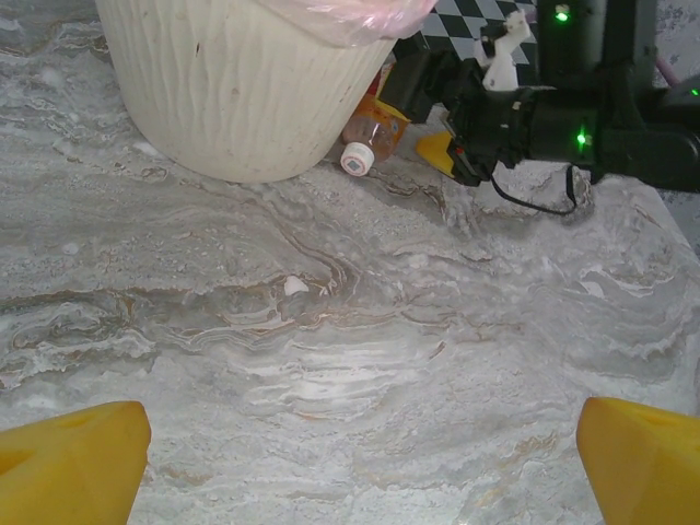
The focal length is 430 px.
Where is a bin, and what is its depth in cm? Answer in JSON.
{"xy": [234, 92], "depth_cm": 29.0}
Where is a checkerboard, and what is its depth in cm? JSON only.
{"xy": [453, 26], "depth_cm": 55.3}
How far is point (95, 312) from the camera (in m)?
0.322
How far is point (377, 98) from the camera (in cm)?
38.8
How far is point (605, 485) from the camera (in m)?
0.084
